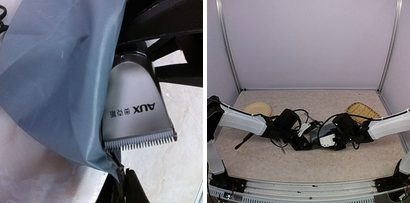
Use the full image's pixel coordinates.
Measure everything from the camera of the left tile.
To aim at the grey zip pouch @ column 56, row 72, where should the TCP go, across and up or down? 4.3 cm left; 6.4 cm up
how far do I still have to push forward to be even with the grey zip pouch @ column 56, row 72 around 2.8 cm
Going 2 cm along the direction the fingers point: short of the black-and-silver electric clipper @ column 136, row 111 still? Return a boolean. false
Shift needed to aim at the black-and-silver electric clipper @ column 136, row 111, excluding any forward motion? 0.8 cm right; 4.6 cm up
